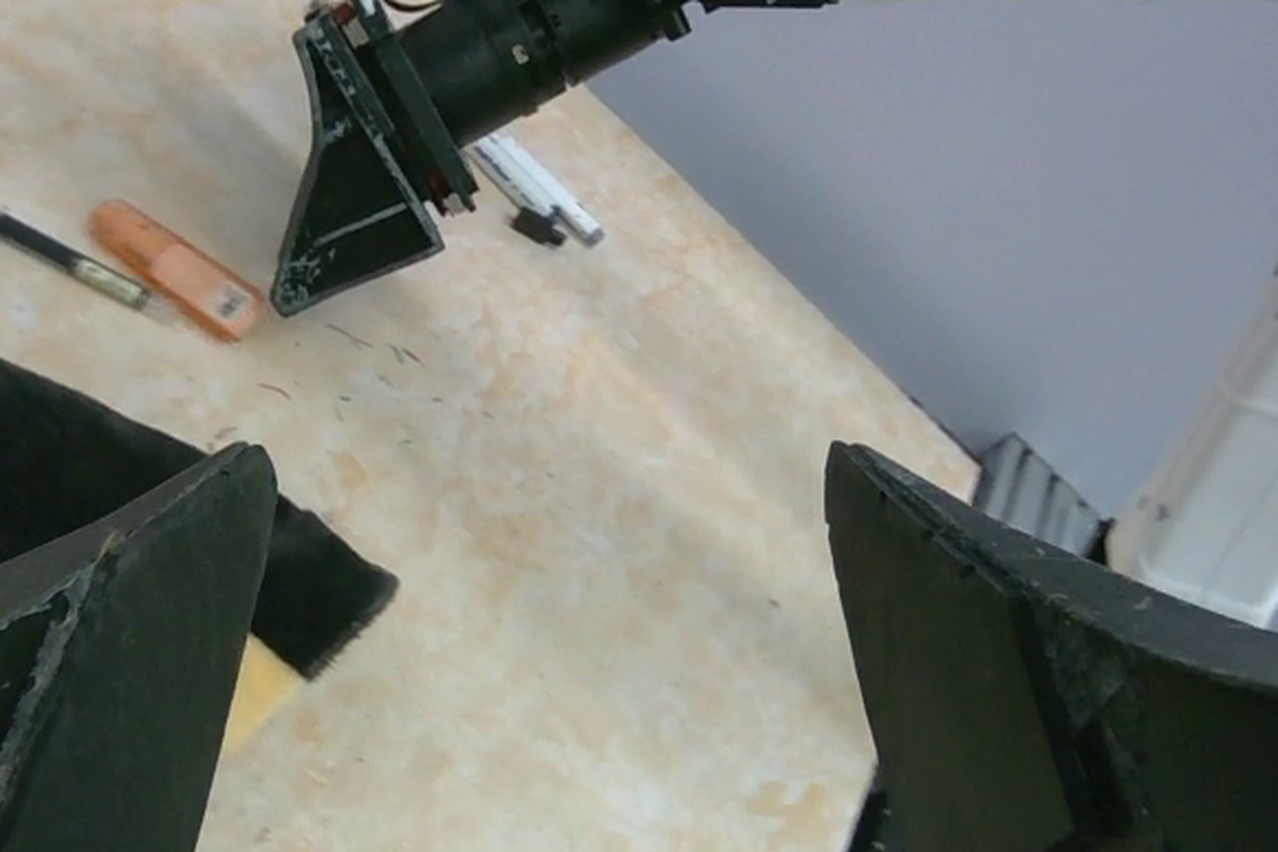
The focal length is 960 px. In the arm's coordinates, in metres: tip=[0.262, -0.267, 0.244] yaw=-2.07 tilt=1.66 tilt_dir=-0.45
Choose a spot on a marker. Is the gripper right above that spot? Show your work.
Marker: at (172, 269)
Spot straight below the gripper: below the image
Offset right in the image ≈ -0.077 m
Offset up in the image ≈ 0.229 m
Image right, in the arm's axes = (cos(yaw), sin(yaw)) = (cos(-2.07), sin(-2.07)) = (-0.479, -0.878)
Image up, in the arm's axes = (-sin(yaw), cos(yaw)) = (0.878, -0.479)
Move = offset right × image right + offset up × image up = -0.077 × (-0.479, -0.878) + 0.229 × (0.878, -0.479) = (0.238, -0.042) m
Goal = tip + move = (0.262, -0.267) + (0.238, -0.042) = (0.500, -0.309) m
Length of the move = √(0.238² + (-0.042)²) = 0.242 m
Lined up (within 0.02 m)? 0.242 ≥ 0.02, so no
